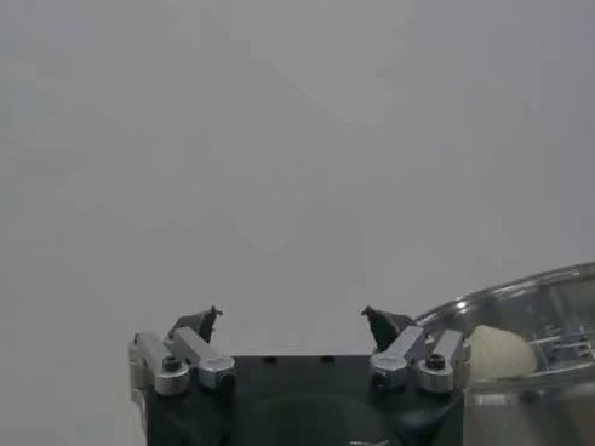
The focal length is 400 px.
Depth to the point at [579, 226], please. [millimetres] 746
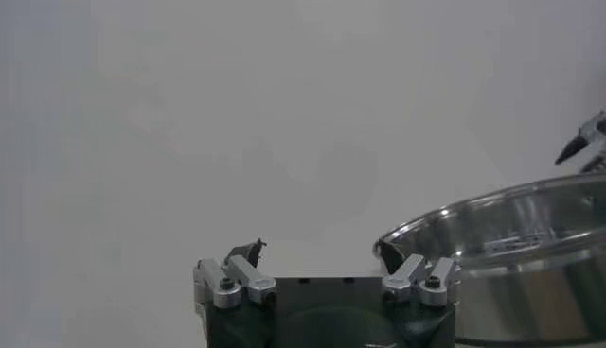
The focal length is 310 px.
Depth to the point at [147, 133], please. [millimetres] 637
